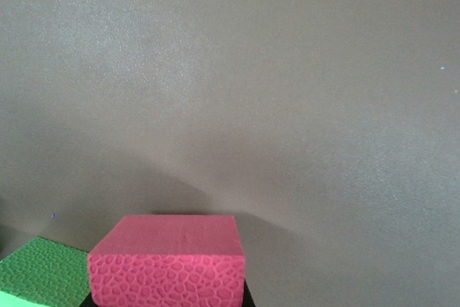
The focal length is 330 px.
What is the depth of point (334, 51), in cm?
17.7
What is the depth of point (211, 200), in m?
0.203
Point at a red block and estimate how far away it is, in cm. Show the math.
Position in the image: (166, 273)
Opposite edges: (92, 296), (241, 297)
Apparent size = √((241 − 92)² + (297 − 296)²) = 149 px
Actual size ≈ 5.9 cm
Distance from the camera = focal length × actual size ÷ apparent size = 330 × 5.9 ÷ 149 = 13.1 cm
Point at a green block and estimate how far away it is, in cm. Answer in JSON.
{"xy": [40, 280], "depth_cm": 18.2}
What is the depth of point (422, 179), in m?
0.187
